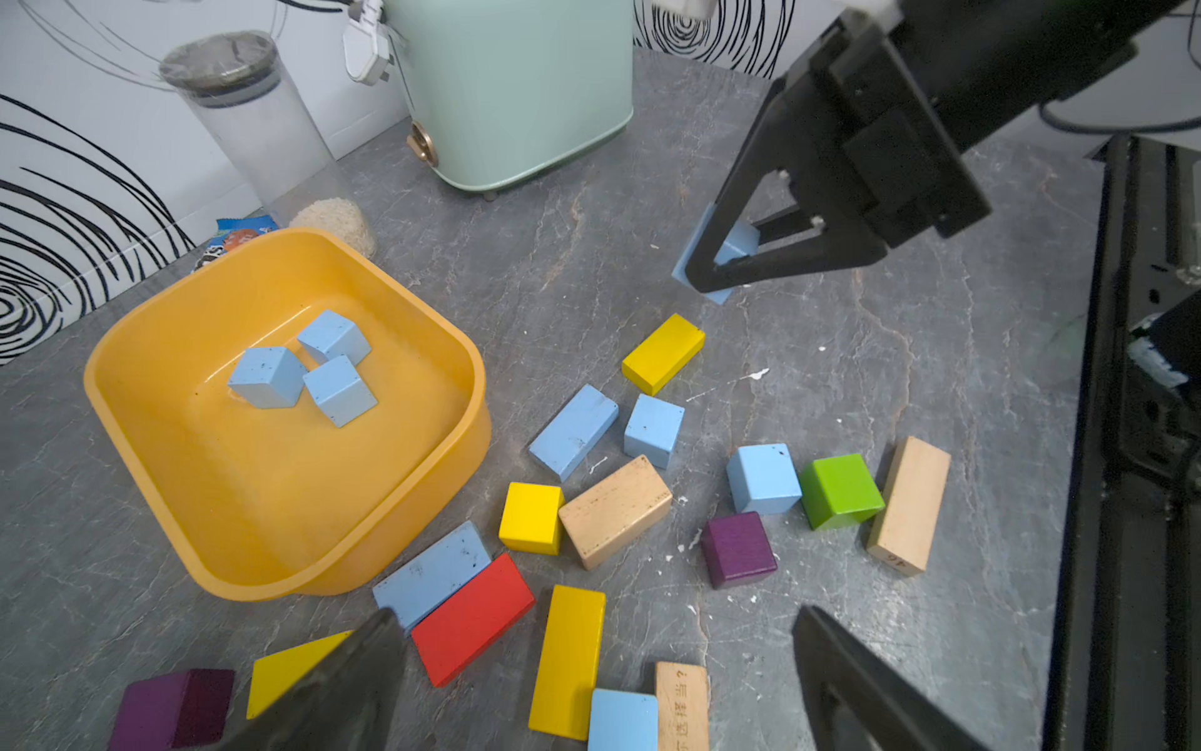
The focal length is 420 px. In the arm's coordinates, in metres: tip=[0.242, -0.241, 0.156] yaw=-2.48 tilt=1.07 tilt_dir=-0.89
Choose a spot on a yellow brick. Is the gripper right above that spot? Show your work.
Yellow brick: pixel (567, 656)
Going straight down, the gripper lands at: (606, 656)
Error right in the picture ≈ -0.020 m
Error up in the picture ≈ -0.001 m
Picture right, in the arm's axes = (cos(yaw), sin(yaw)) = (cos(-2.48), sin(-2.48)) = (-0.789, -0.614)
Picture up, in the arm's axes = (-sin(yaw), cos(yaw)) = (0.614, -0.789)
Move = error right × picture right + error up × picture up = -0.020 × (-0.789, -0.614) + (-0.001) × (0.614, -0.789) = (0.015, 0.013) m
Target = tip + move = (0.242, -0.241) + (0.015, 0.013) = (0.257, -0.228) m
Distance to move = √(0.015² + 0.013²) = 0.01985 m
Lined up (within 0.02 m)? 0.01985 < 0.02, so yes
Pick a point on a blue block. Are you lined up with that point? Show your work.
Blue block: pixel (623, 718)
Going straight down, the gripper lands at: (606, 656)
Error right in the picture ≈ 0.007 m
Error up in the picture ≈ -0.023 m
Picture right, in the arm's axes = (cos(yaw), sin(yaw)) = (cos(-2.48), sin(-2.48)) = (-0.789, -0.614)
Picture up, in the arm's axes = (-sin(yaw), cos(yaw)) = (0.614, -0.789)
Move = error right × picture right + error up × picture up = 0.007 × (-0.789, -0.614) + (-0.023) × (0.614, -0.789) = (-0.020, 0.014) m
Target = tip + move = (0.242, -0.241) + (-0.020, 0.014) = (0.222, -0.227) m
Distance to move = √((-0.020)² + 0.014²) = 0.024 m
Lined up (within 0.02 m)? 0.024 ≥ 0.02, so no
